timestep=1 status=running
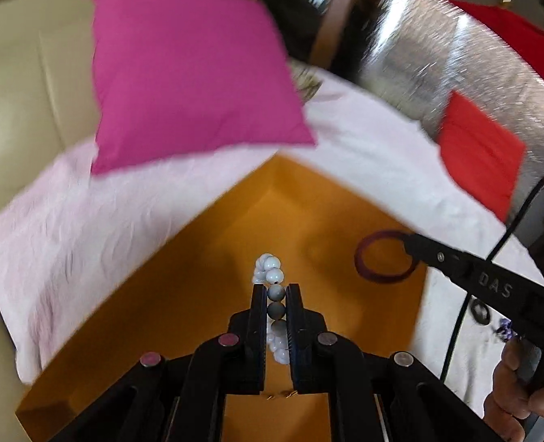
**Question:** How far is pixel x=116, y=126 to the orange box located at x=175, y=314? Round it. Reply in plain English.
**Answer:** About 0.23m apart.

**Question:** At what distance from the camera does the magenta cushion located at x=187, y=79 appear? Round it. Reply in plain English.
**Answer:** Roughly 0.28m.

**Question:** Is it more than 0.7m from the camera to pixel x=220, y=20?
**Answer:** no

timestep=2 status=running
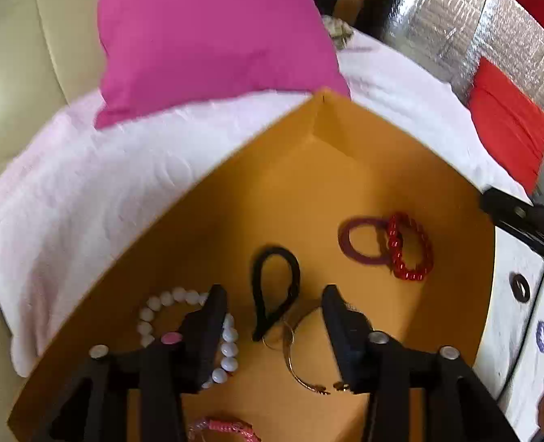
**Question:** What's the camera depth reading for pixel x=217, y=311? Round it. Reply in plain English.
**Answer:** Close to 0.09m.

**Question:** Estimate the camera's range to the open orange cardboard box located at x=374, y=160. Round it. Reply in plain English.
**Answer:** The camera is 0.23m from the open orange cardboard box located at x=374, y=160.

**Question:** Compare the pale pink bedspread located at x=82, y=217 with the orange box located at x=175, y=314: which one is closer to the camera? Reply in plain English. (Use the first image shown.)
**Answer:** Pretty sure it's the orange box.

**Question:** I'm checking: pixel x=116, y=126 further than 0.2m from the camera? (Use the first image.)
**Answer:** yes

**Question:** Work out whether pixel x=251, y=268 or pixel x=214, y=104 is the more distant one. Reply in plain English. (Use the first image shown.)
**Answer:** Pixel x=214, y=104 is the more distant one.

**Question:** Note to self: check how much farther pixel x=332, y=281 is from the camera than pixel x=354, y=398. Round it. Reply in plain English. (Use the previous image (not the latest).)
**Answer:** Around 0.19m, I think.

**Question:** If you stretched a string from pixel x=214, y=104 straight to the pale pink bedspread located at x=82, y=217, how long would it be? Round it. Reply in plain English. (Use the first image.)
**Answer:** I'd say 0.22m.

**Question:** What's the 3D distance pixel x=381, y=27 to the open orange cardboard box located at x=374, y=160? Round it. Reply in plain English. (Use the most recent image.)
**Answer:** Roughly 0.88m.

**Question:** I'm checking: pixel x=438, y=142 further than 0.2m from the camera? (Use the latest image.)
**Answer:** yes

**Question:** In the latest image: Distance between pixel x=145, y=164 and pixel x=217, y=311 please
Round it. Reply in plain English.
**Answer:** I get 0.17m.

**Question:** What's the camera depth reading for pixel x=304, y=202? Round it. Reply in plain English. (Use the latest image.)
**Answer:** 0.20m or so.

